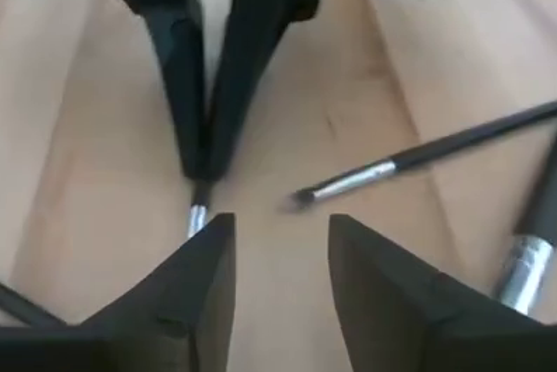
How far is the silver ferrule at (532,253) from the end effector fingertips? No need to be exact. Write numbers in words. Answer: Eight centimetres.
